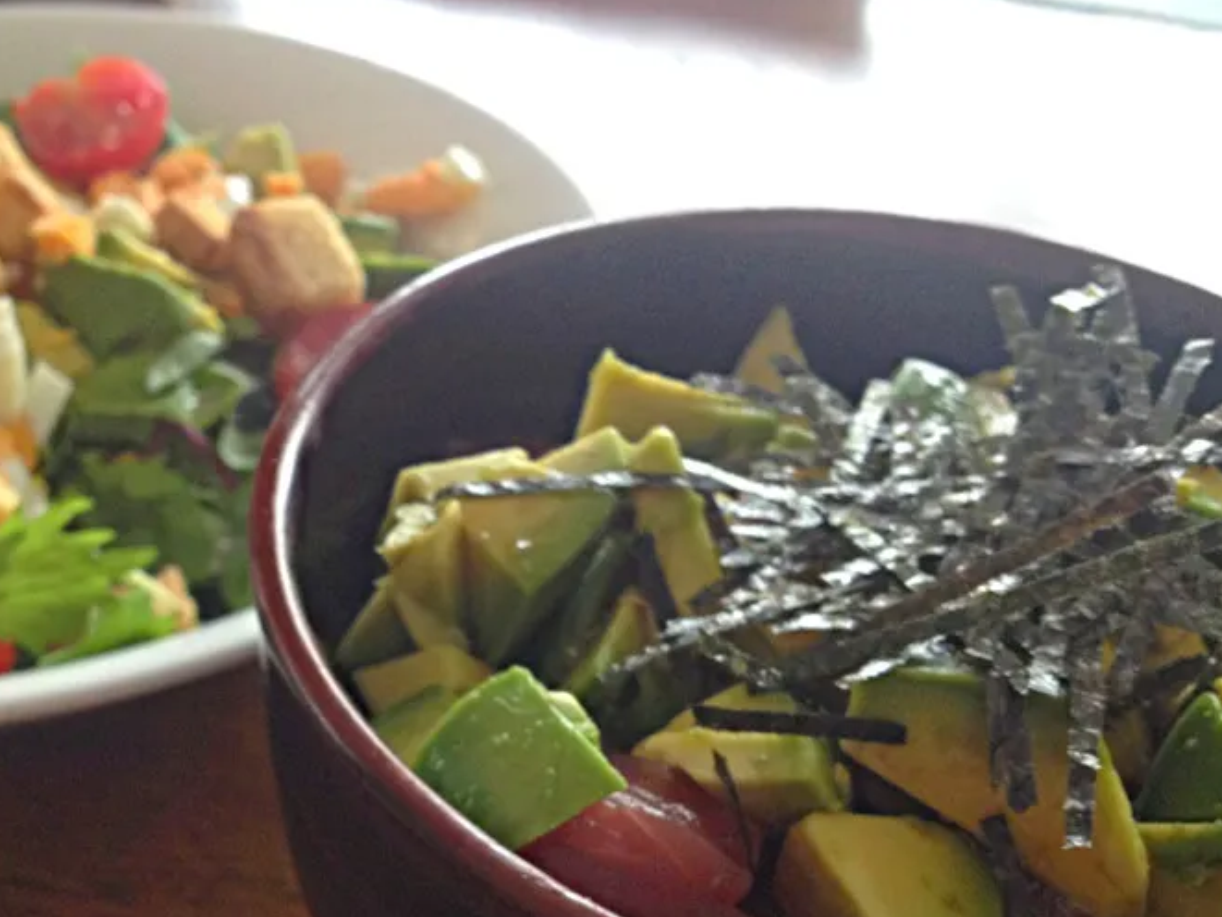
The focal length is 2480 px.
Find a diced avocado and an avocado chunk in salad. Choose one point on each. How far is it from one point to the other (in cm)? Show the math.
Diced avocado: at (973, 795), depth: about 21.2 cm
Avocado chunk in salad: at (890, 912), depth: about 20.3 cm
Offset in the image plane: about 1.3 cm
Depth offset = 21.2 - 20.3 = 0.9 cm
Straight-line distance = sqrt(offset in the image plane^2 + depth offset^2) = sqrt(1.3^2 + 0.9^2) = 1.6 cm
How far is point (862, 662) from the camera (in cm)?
21.9
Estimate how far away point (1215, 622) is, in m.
0.22
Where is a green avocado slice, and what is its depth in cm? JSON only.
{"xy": [516, 760], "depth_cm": 20.7}
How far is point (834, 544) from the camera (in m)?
0.23
